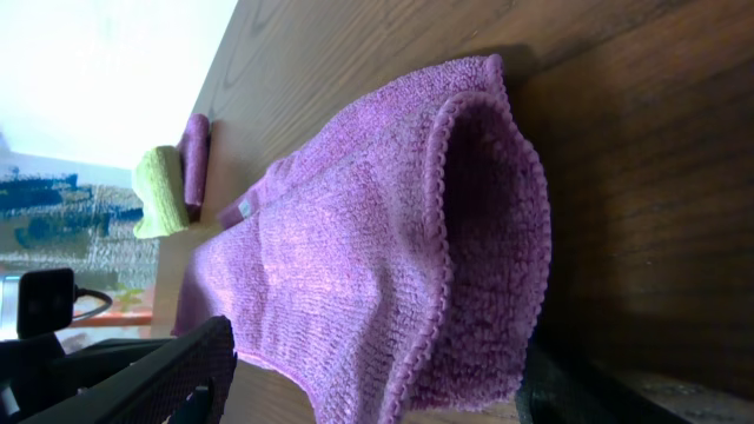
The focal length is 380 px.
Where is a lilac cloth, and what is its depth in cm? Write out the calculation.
Location: (194, 140)
Edge pixels: (193, 114), (193, 220)
Span in pixels = 220 − 114 = 106 px
Real span ≈ 14.2 cm
Depth = focal length × real span ÷ span in pixels = 380 × 14.2 ÷ 106 = 50.9 cm
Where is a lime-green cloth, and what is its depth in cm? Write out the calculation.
Location: (158, 180)
Edge pixels: (151, 150), (162, 236)
Span in pixels = √((162 − 151)² + (236 − 150)²) = 87 px
Real span ≈ 11.4 cm
Depth = focal length × real span ÷ span in pixels = 380 × 11.4 ÷ 87 = 49.8 cm
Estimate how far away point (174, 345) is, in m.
0.074
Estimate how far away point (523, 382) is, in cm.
9.1
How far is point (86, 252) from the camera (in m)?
1.030
